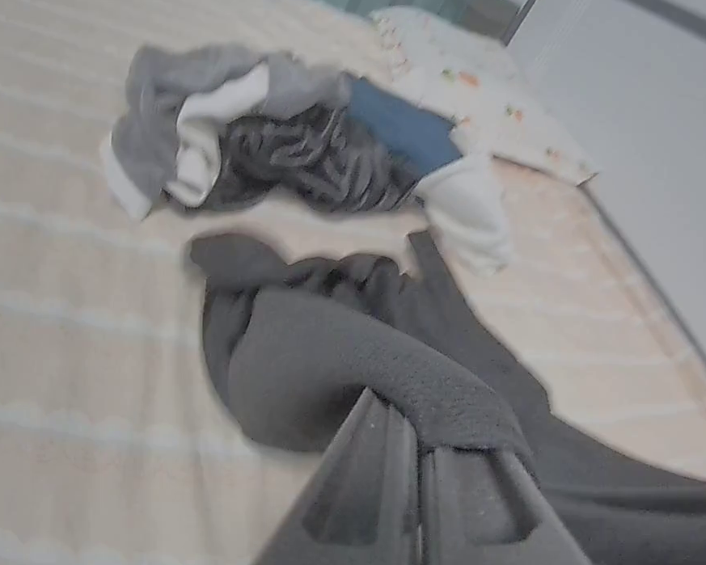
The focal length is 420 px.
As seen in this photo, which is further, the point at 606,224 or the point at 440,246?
the point at 606,224

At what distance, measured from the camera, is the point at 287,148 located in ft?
1.286

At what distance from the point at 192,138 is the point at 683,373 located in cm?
70.1

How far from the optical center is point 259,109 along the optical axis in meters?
0.358

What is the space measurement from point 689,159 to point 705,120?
2.99 inches

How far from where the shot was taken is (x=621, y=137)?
706 mm

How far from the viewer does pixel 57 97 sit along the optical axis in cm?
38.2

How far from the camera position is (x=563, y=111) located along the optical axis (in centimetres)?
87.2

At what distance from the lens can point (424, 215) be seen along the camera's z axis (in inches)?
20.79

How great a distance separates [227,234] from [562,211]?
62.2 cm

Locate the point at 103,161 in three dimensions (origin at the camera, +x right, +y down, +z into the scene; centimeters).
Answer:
(-23.9, -10.1, 36.3)

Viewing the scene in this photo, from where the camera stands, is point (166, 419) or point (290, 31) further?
point (290, 31)

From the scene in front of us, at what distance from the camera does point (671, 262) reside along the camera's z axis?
23.26 inches

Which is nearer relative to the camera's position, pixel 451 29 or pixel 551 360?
pixel 551 360

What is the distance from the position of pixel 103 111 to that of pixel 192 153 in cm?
15.6

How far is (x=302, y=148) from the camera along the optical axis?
15.75 inches

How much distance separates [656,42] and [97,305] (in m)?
0.991

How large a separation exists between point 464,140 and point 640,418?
0.409 meters

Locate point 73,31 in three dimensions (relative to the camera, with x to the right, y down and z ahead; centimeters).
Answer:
(-40.5, -31.6, 46.3)

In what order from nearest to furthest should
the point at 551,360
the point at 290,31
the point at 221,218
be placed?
the point at 221,218, the point at 551,360, the point at 290,31

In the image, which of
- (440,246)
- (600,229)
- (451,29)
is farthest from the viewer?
(451,29)

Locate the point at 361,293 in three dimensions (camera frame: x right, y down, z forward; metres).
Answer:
(0.007, 0.009, 0.362)

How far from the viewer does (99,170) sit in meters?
0.359
